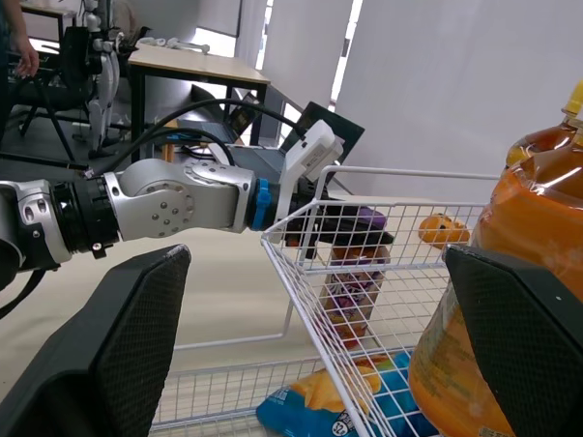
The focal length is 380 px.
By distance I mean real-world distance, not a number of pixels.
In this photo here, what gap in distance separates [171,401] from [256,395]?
0.239ft

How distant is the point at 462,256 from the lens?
9.7 centimetres

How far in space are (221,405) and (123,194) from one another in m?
0.196

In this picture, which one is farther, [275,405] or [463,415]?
[275,405]

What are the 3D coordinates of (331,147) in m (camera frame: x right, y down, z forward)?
(0.034, -0.061, 0.326)

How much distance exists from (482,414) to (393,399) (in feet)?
0.272

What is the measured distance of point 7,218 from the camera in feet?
0.877

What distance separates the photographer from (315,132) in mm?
338

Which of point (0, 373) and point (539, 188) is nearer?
point (539, 188)

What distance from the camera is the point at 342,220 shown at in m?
0.335

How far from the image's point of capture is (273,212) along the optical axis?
344 millimetres

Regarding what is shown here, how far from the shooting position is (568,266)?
13.0 cm

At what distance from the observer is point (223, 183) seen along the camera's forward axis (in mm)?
335

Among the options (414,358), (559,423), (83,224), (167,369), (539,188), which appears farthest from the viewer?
(83,224)

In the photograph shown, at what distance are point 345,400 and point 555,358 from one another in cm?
9.7

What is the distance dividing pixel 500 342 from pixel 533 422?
0.049ft

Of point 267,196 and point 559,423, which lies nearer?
point 559,423

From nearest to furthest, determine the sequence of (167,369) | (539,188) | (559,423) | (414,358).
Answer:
(559,423) → (167,369) → (539,188) → (414,358)

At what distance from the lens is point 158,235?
323 millimetres

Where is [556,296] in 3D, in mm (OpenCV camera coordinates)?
(49, 14, 69)

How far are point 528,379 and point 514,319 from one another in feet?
0.036

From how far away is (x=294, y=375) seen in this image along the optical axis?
1.184ft

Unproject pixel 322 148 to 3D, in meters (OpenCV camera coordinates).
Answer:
(0.026, -0.060, 0.325)
